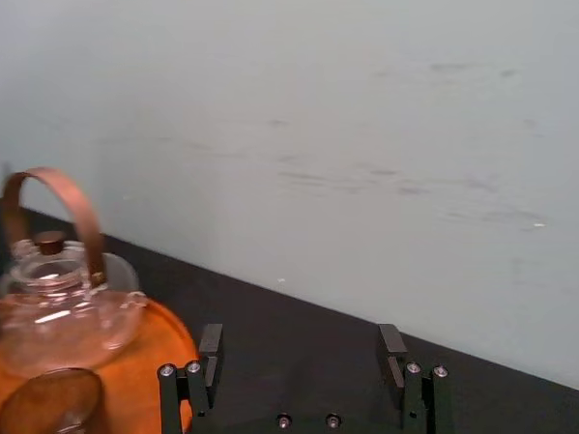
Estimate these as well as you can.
What's the camera's distance to the spot at (306, 162) in millimetres?
442 mm.

Which has the lower depth value, the spot at (572, 281) or the spot at (96, 194)?
The spot at (572, 281).

For this image, determine the depth of the spot at (275, 41). Measure in millimetres.
419 mm.

